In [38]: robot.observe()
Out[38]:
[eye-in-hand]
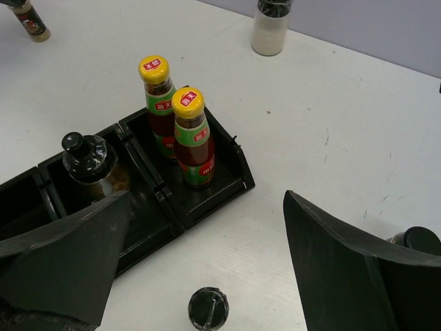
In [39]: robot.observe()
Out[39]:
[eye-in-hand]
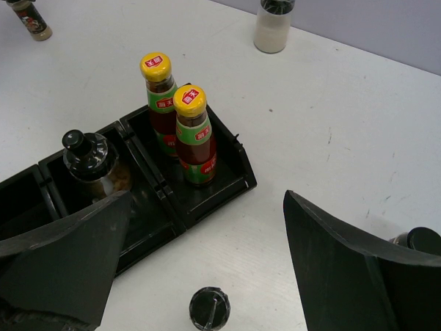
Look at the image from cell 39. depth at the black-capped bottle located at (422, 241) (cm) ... 31.2
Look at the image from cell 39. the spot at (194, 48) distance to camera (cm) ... 57.3
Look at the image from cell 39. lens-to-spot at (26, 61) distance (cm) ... 55.8
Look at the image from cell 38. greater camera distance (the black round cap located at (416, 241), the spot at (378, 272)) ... black round cap located at (416, 241)
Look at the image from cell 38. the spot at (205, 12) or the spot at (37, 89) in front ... spot at (37, 89)
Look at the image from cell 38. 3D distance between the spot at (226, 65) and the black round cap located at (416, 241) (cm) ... 42.6
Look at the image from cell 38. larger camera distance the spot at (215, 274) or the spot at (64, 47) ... spot at (64, 47)
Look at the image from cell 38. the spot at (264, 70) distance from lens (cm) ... 55.8
